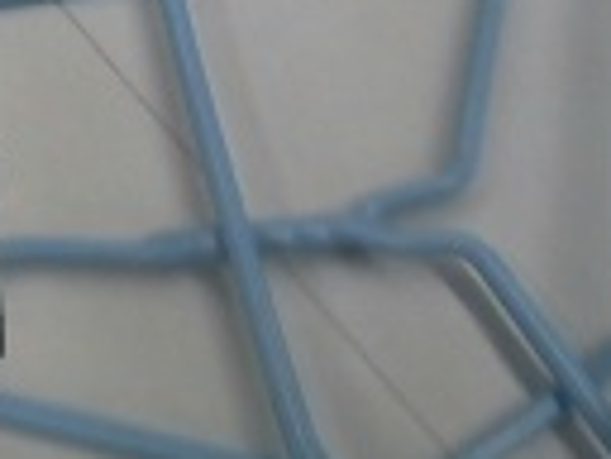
Q: What distance separates the point at (7,341) from the camera, in metres?
A: 0.170
Q: How far are the point at (136,337) and the point at (398,418) from each other, in metres?
A: 0.044
Q: What's the camera depth reading for the point at (398,418), in metres?
A: 0.170
Q: How far apart, point to point, are the point at (346,394) and the point at (217,270), in metres?
A: 0.030
Q: Checking: how far is the point at (599,78) from my camera right now, in metres?
A: 0.192
